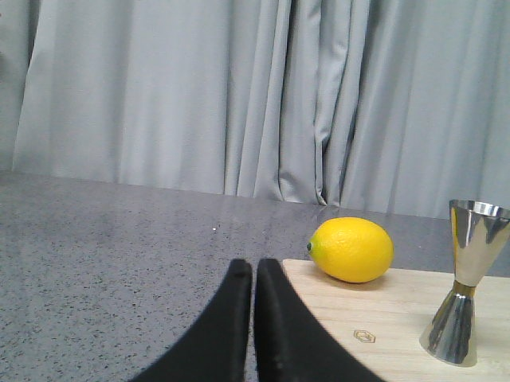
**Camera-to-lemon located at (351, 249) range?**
0.374 m

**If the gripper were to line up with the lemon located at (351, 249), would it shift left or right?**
right

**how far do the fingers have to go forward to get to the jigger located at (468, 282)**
0.148 m

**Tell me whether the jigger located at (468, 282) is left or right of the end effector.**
right

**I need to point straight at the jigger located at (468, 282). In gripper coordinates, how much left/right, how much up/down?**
0.160 m to the right, 0.106 m down

